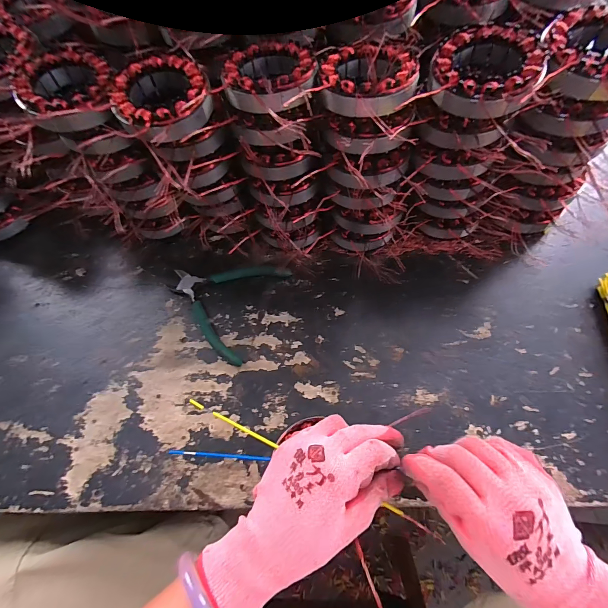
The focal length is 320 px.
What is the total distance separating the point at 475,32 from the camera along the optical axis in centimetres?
28.4

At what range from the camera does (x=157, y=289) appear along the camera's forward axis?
412 mm

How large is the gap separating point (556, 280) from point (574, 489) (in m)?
0.223

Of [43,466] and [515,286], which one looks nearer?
[43,466]

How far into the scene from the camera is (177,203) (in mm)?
418

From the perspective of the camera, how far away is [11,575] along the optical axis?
0.287 m

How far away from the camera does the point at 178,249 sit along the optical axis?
0.433 m

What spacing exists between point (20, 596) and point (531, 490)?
423mm

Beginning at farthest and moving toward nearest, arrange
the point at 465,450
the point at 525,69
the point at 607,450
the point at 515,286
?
the point at 515,286 → the point at 607,450 → the point at 525,69 → the point at 465,450

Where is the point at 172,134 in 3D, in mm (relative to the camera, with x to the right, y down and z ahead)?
(-120, -154, 293)

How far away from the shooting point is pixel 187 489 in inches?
11.84

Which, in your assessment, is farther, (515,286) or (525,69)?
(515,286)

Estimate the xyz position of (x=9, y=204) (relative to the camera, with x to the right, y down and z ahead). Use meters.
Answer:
(-0.391, -0.133, 0.429)

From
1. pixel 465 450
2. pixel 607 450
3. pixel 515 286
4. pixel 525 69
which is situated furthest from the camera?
pixel 515 286

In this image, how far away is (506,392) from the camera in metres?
0.325

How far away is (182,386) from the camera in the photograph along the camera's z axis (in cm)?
34.8

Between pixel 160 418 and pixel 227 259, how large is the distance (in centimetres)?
20.5

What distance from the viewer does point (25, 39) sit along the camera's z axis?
314 mm

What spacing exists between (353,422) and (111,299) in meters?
0.332

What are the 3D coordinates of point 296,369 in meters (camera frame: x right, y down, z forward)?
(-0.008, 0.072, 0.352)

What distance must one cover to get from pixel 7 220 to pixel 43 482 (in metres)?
0.345

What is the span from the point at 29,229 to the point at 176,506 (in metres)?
0.422

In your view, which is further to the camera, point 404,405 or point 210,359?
point 210,359
